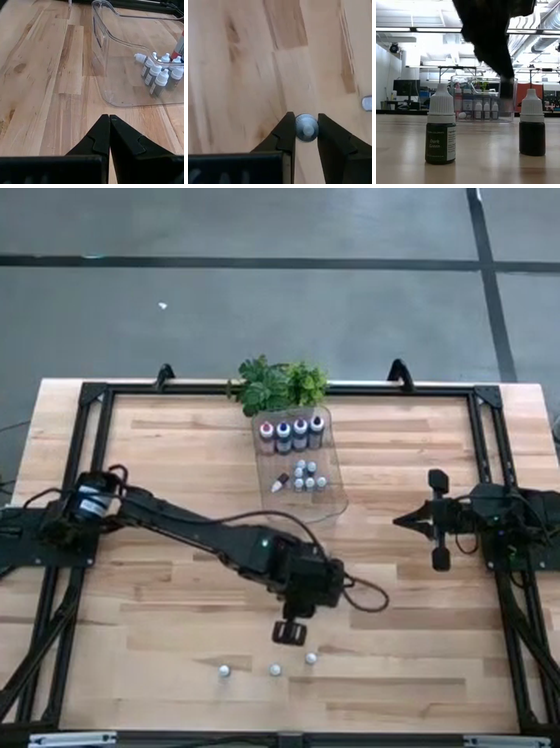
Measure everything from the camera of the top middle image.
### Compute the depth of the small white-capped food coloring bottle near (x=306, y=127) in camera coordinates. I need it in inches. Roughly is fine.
4 in.

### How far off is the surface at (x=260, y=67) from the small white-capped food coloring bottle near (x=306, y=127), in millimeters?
110 mm.

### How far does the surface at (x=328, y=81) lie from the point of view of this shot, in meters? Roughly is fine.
0.18 m.

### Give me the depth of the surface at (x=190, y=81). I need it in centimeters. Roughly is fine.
18 cm.

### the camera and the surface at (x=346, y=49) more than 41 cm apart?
No.

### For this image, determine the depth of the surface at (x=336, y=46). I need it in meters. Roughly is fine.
0.19 m.

